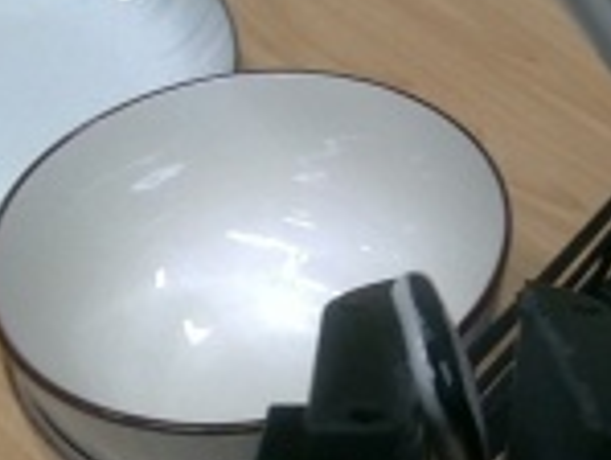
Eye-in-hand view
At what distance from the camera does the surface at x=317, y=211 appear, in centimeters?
23.4 cm
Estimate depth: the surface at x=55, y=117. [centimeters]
33.5 cm
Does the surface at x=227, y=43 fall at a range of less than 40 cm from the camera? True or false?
True
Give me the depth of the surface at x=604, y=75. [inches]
15.8 in
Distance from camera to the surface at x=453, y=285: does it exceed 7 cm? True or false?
True
